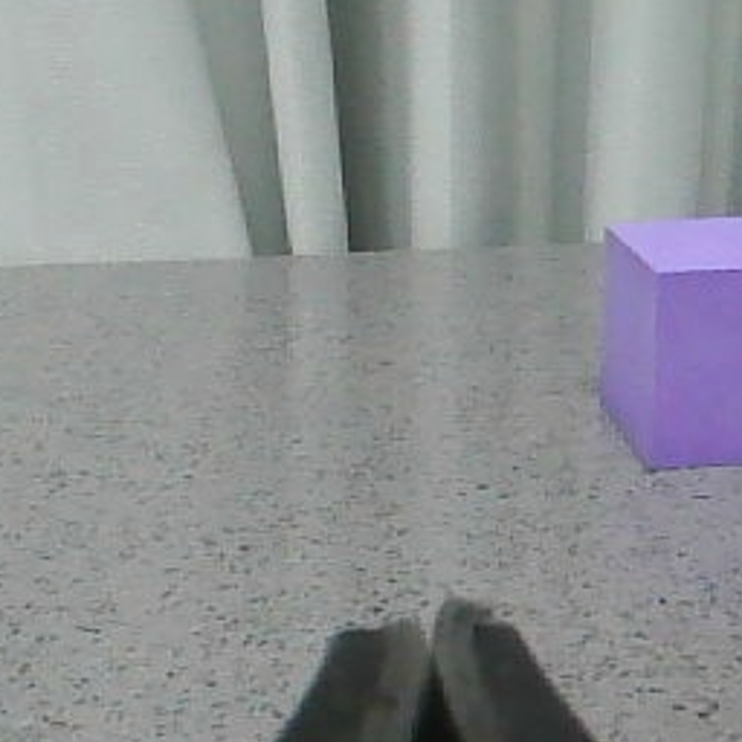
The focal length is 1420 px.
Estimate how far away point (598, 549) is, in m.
0.364
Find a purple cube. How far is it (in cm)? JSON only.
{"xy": [731, 311], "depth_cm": 39.7}
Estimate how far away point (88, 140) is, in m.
0.636
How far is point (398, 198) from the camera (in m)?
0.672
